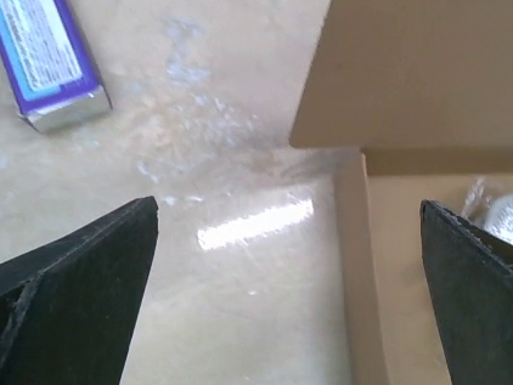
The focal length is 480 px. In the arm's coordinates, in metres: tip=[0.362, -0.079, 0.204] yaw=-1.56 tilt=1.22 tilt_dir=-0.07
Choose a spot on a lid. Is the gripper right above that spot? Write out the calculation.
Lid: at (512, 11)
Going straight down, the gripper lands at: (234, 267)
Gap right in the image ≈ 0.110 m
Gap up in the image ≈ 0.105 m
Image right, in the arm's axes = (cos(yaw), sin(yaw)) = (cos(-1.56), sin(-1.56)) = (0.011, -1.000)
Image up, in the arm's axes = (-sin(yaw), cos(yaw)) = (1.000, 0.011)
Move = gap right × image right + gap up × image up = 0.110 × (0.011, -1.000) + 0.105 × (1.000, 0.011) = (0.106, -0.109) m
Goal = tip + move = (0.362, -0.079) + (0.106, -0.109) = (0.468, -0.188) m
Distance to move = √(0.106² + (-0.109)²) = 0.152 m
Lined up (within 0.02 m)? 0.152 ≥ 0.02, so no
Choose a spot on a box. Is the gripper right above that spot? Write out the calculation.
Box: at (508, 37)
Going straight down, the gripper lands at: (234, 267)
Gap right in the image ≈ 0.118 m
Gap up in the image ≈ 0.101 m
Image right, in the arm's axes = (cos(yaw), sin(yaw)) = (cos(-1.56), sin(-1.56)) = (0.011, -1.000)
Image up, in the arm's axes = (-sin(yaw), cos(yaw)) = (1.000, 0.011)
Move = gap right × image right + gap up × image up = 0.118 × (0.011, -1.000) + 0.101 × (1.000, 0.011) = (0.102, -0.117) m
Goal = tip + move = (0.362, -0.079) + (0.102, -0.117) = (0.464, -0.196) m
Distance to move = √(0.102² + (-0.117)²) = 0.155 m
Lined up (within 0.02 m)? 0.155 ≥ 0.02, so no
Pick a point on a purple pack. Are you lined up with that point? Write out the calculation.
Purple pack: at (41, 45)
Going straight down, the gripper lands at: (234, 267)
Gap right in the image ≈ -0.133 m
Gap up in the image ≈ 0.126 m
Image right, in the arm's axes = (cos(yaw), sin(yaw)) = (cos(-1.56), sin(-1.56)) = (0.011, -1.000)
Image up, in the arm's axes = (-sin(yaw), cos(yaw)) = (1.000, 0.011)
Move = gap right × image right + gap up × image up = -0.133 × (0.011, -1.000) + 0.126 × (1.000, 0.011) = (0.125, 0.134) m
Goal = tip + move = (0.362, -0.079) + (0.125, 0.134) = (0.487, 0.055) m
Distance to move = √(0.125² + 0.134²) = 0.183 m
Lined up (within 0.02 m)? 0.183 ≥ 0.02, so no
